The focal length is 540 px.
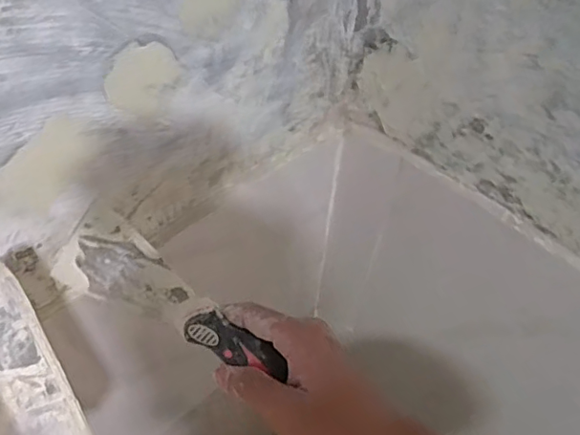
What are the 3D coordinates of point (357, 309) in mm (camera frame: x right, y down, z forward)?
(120, 162, 957)

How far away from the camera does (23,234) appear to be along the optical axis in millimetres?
445

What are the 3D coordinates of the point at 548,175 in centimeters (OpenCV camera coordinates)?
(26.1, -4.2, 54.1)

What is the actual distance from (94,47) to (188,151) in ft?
0.503

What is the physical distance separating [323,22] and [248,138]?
0.468ft

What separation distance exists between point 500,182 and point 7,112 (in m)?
0.474

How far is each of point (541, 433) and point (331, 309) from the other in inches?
15.47

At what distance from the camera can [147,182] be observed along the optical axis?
1.678ft

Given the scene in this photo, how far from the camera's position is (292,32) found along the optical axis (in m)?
0.533

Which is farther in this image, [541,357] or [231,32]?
[541,357]

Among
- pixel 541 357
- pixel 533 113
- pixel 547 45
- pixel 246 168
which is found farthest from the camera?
pixel 541 357

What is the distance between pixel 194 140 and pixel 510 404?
0.638 metres

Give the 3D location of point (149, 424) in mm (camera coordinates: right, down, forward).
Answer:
(-243, 357, 943)

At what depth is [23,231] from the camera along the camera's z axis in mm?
445

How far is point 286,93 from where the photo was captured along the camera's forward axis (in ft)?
1.925

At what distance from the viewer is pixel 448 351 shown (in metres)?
0.871

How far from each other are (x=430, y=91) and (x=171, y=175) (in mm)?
288

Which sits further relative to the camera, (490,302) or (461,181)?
(490,302)

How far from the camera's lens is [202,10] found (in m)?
0.438

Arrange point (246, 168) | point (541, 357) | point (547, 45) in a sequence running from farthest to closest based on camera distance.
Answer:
point (541, 357) > point (246, 168) > point (547, 45)

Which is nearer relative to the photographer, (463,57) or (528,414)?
(463,57)

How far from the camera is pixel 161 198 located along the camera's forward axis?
53.8 cm

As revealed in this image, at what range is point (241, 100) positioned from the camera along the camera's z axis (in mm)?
538
